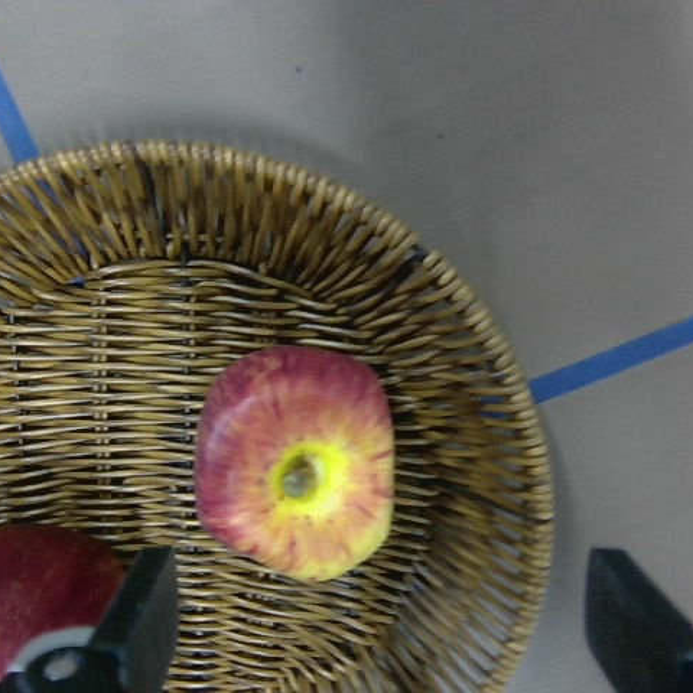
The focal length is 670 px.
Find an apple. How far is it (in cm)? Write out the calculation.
Location: (296, 429)
Edge pixels: (293, 347), (293, 576)
Size in the image = 576 − 347 = 229 px
Real size ≈ 7.1 cm
Depth = focal length × real size / size in the image = 670 × 7.1 / 229 = 20.8 cm
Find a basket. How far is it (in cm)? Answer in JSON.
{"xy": [42, 332], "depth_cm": 25.5}
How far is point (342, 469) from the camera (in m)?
0.20
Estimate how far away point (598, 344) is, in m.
0.26
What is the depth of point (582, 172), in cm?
24.8
